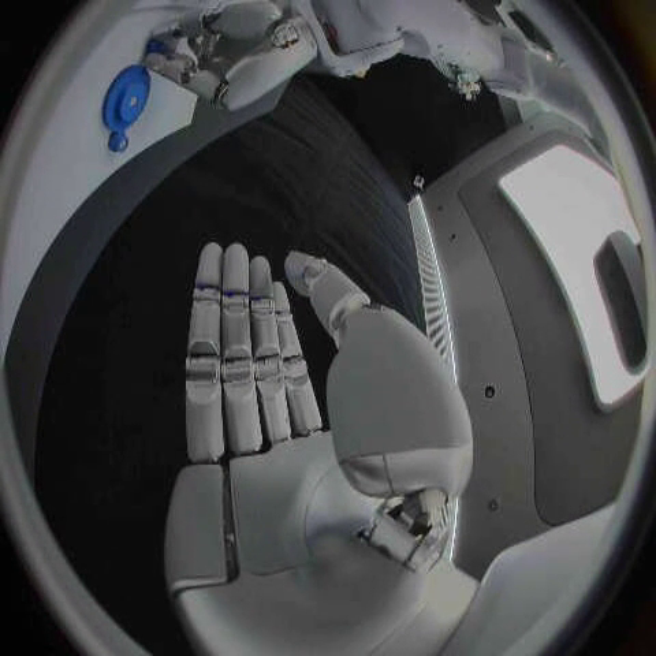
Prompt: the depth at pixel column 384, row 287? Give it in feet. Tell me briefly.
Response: 4.2 ft, roughly.

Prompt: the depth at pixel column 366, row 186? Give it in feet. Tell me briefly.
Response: 5.2 ft, roughly.

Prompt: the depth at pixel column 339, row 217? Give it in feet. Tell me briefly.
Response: 3.6 ft, roughly.

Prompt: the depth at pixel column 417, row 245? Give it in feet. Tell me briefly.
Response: 7.5 ft, roughly.

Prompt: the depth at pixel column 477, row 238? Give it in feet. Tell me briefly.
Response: 4.6 ft, roughly.

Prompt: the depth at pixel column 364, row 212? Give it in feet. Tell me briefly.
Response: 4.5 ft, roughly.

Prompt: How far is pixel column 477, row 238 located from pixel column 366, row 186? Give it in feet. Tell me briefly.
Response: Best guess: 4.0 ft.

